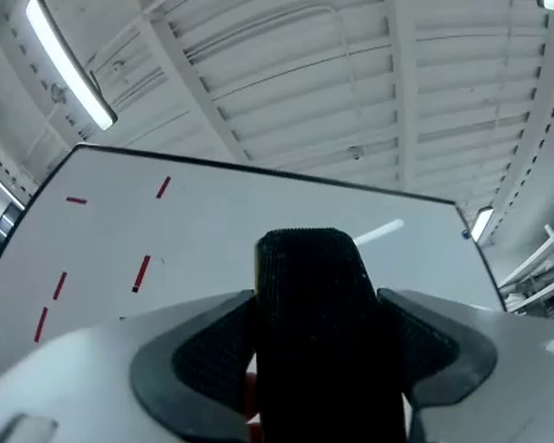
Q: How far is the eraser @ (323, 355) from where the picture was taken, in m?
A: The depth is 0.084 metres.
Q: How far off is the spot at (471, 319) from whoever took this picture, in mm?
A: Roughly 56 millimetres.
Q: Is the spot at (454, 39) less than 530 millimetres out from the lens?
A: no
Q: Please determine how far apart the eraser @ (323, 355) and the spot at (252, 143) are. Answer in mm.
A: I get 1948 millimetres.
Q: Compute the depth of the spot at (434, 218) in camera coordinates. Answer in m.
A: Roughly 0.490 metres.
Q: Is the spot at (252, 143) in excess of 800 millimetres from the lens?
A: yes
